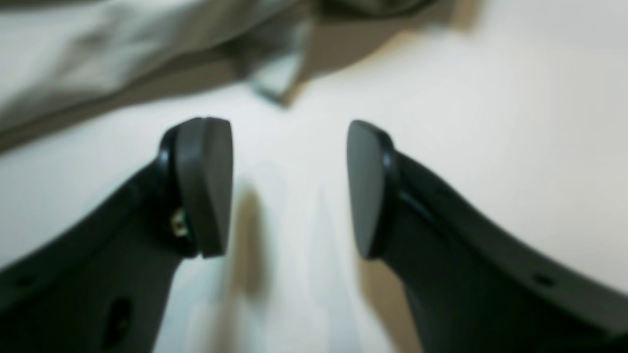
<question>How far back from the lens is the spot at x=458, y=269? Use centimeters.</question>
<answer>6.7 centimeters</answer>
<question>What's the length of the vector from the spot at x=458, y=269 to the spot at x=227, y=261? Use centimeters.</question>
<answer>9.3 centimeters</answer>
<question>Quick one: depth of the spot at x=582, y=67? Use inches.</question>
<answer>6.5 inches</answer>
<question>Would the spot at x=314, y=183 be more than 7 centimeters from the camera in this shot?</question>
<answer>yep</answer>
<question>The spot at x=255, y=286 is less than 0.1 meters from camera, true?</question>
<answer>nope</answer>
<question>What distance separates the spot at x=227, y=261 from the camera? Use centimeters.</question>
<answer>13.3 centimeters</answer>
